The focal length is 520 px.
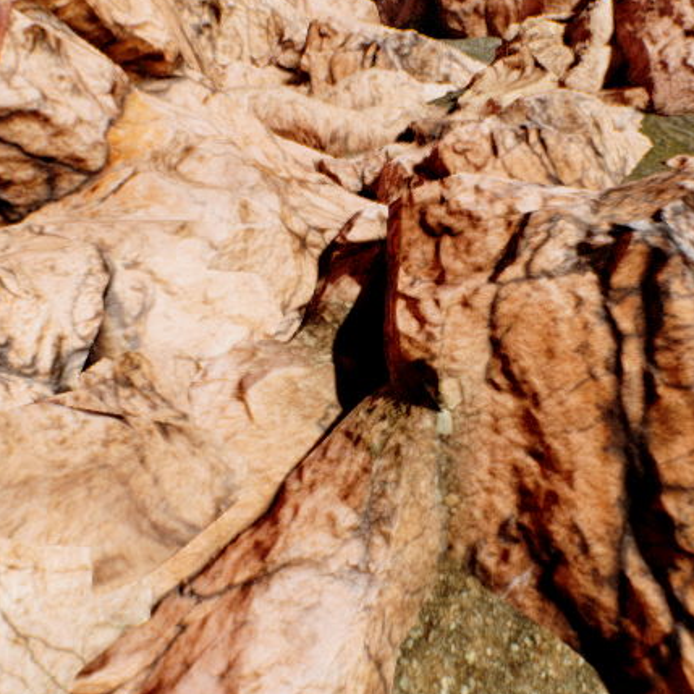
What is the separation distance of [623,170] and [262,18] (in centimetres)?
4570

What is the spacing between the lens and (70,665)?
838 cm

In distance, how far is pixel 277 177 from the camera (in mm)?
16278

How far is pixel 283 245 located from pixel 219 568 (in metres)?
7.73

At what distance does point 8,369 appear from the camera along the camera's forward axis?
9.88m

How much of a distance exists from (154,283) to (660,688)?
38.6ft

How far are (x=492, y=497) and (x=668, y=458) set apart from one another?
2.98m

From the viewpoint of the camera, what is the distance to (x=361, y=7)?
65.2 meters

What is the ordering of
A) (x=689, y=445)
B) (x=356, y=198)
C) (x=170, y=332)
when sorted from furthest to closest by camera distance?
(x=356, y=198), (x=170, y=332), (x=689, y=445)

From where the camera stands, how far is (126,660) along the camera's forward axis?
8.63 metres

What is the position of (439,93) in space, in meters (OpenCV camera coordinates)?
(4.47, -12.31, 23.84)

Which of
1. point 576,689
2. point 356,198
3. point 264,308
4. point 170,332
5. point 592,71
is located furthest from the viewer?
point 592,71

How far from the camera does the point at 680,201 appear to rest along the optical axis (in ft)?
28.8

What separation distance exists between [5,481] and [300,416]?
4973mm

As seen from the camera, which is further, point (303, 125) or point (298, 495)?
point (303, 125)

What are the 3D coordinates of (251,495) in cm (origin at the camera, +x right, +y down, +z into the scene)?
(-174, 277, 1032)

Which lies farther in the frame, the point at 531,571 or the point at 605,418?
the point at 531,571

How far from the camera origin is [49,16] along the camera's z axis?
47.3ft

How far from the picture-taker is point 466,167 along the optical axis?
1563 cm

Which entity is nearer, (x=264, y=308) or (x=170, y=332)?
(x=170, y=332)

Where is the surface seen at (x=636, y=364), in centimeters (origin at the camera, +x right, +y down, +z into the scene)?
(479, 28, 807)

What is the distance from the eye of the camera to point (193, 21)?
4788cm

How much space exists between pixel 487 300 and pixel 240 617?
664cm
